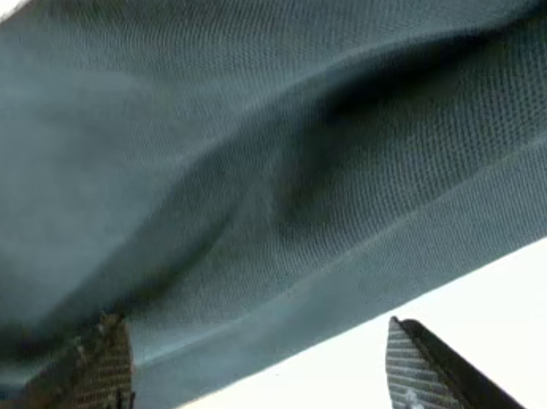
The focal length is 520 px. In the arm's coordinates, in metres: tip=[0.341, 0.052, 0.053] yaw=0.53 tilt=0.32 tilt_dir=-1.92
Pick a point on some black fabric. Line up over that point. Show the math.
Black fabric: pixel (235, 176)
Where the gripper would land: (328, 145)
Offset right in the image ~ -0.023 m
Offset up in the image ~ -0.007 m
Image right, in the arm's axes = (cos(yaw), sin(yaw)) = (cos(0.53), sin(0.53)) = (0.863, 0.506)
Image up, in the arm's axes = (-sin(yaw), cos(yaw)) = (-0.506, 0.863)
Move = offset right * image right + offset up * image up = -0.023 * (0.863, 0.506) + (-0.007) * (-0.506, 0.863) = (-0.016, -0.018) m
New position = tip + move = (0.341, 0.052) + (-0.016, -0.018) = (0.325, 0.034) m
Distance to move = sqrt((-0.016)**2 + (-0.018)**2) = 0.024 m
Lined up before moving (within 0.02 m)? 0.024 >= 0.02, so no
